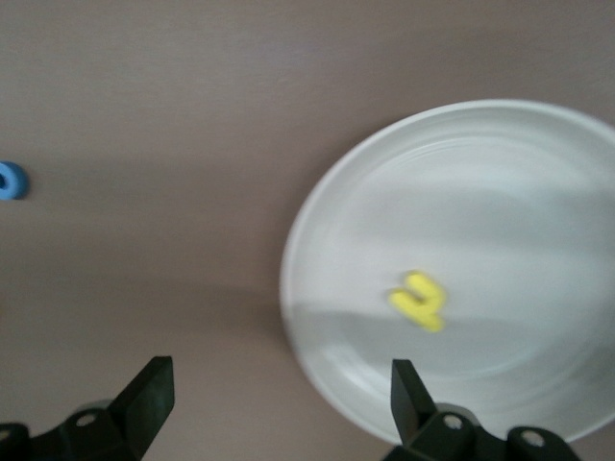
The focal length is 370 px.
Q: Check whether the beige plate at (539, 163) sits less than 8 centimeters away from the jaw tips.
A: No
